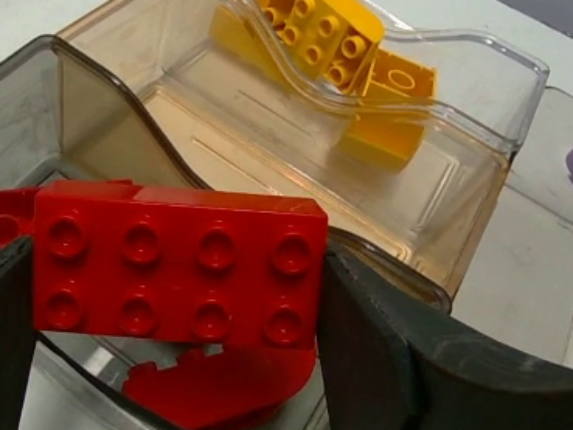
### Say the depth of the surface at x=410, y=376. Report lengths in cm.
8.2 centimetres

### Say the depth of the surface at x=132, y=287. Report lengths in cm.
12.7 centimetres

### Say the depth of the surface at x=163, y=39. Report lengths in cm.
27.9 centimetres

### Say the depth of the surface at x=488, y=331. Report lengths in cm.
27.5 centimetres

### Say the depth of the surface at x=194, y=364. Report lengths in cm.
18.5 centimetres

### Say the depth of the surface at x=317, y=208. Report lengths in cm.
13.5 centimetres

